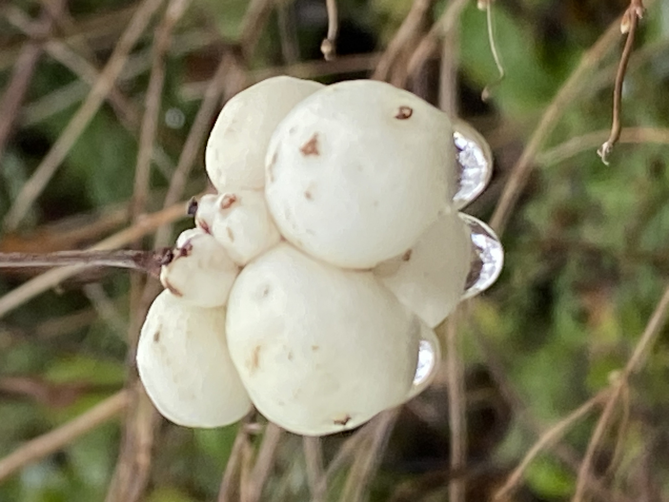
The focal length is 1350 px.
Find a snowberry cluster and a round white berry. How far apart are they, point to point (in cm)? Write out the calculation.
Snowberry cluster: at (319, 258), depth ≈ 7.8 cm
Round white berry: at (360, 173), depth ≈ 7.5 cm
Difference across the image ≈ 0.5 cm
Depth difference = 7.8 - 7.5 = 0.3 cm
Distance = sqrt(difference across the image^2 + depth difference^2) = sqrt(0.5^2 + 0.3^2) = 0.6 cm
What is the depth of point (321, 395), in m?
0.08
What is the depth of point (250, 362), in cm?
7.7
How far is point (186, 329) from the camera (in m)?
0.08
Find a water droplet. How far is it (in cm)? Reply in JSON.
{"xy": [471, 163], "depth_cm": 8.3}
